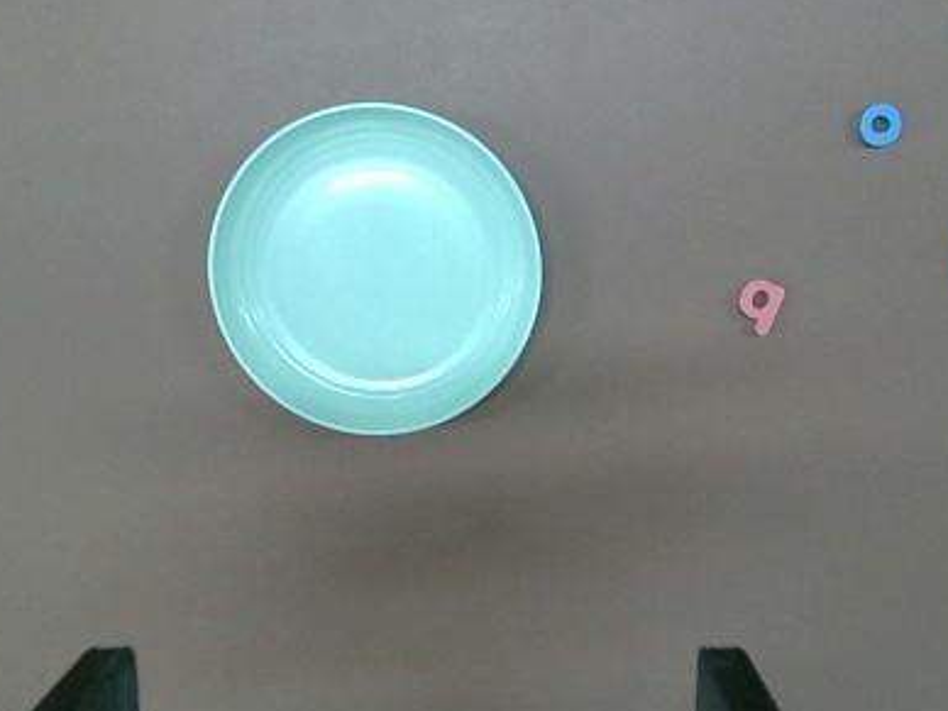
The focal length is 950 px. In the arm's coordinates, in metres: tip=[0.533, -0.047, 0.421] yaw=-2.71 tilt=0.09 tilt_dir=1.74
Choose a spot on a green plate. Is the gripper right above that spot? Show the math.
Green plate: pixel (377, 255)
Going straight down, the gripper lands at: (479, 287)
Offset right in the picture ≈ -0.062 m
Offset up in the picture ≈ 0.020 m
Picture right, in the arm's axes = (cos(yaw), sin(yaw)) = (cos(-2.71), sin(-2.71)) = (-0.908, -0.418)
Picture up, in the arm's axes = (-sin(yaw), cos(yaw)) = (0.418, -0.908)
Move = offset right × picture right + offset up × picture up = -0.062 × (-0.908, -0.418) + 0.020 × (0.418, -0.908) = (0.065, 0.008) m
Goal = tip + move = (0.533, -0.047) + (0.065, 0.008) = (0.598, -0.039) m
Length of the move = √(0.065² + 0.008²) = 0.065 m
Lined up (within 0.02 m)? 0.065 ≥ 0.02, so no
